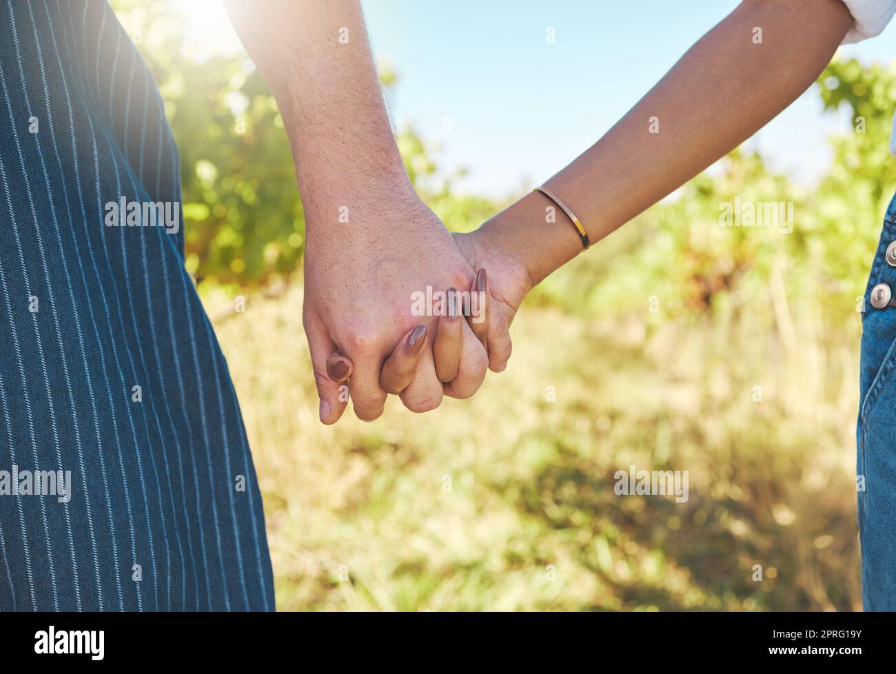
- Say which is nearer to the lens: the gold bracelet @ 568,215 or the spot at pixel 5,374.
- The spot at pixel 5,374.
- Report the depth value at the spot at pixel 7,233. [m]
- Approximately 0.518 m.
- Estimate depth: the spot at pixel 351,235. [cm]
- About 61.3 cm.
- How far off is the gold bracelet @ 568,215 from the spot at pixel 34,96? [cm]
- About 32.5 cm.
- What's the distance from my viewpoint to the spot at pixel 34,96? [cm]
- 54.2 cm, roughly.
